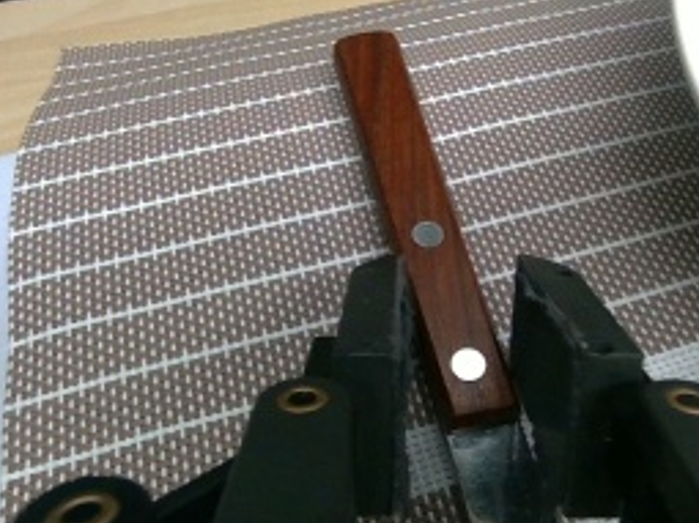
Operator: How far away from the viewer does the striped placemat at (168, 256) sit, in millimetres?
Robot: 128
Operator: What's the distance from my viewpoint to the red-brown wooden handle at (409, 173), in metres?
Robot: 0.123
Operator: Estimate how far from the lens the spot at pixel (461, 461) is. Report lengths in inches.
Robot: 3.3
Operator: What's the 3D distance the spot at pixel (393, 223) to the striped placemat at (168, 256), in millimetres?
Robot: 51
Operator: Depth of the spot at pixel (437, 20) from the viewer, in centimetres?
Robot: 17.0
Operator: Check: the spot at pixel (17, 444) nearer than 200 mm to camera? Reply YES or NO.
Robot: YES.
